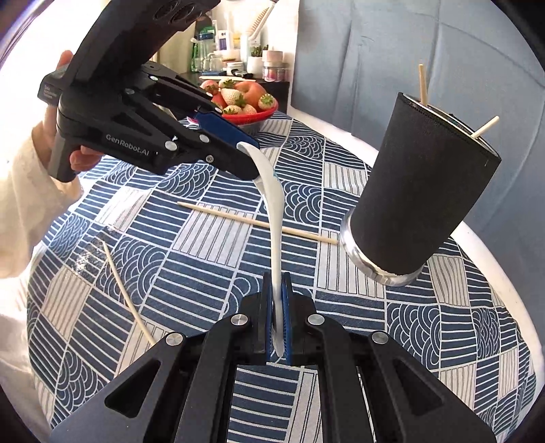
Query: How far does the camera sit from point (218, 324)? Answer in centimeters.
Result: about 7.4 cm
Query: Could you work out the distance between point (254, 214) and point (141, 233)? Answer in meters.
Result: about 0.135 m
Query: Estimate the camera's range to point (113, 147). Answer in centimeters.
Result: about 7.1 cm
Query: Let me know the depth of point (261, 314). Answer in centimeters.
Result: about 8.4 cm
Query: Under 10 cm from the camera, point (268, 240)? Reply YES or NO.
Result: NO
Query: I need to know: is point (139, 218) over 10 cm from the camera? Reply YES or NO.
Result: YES
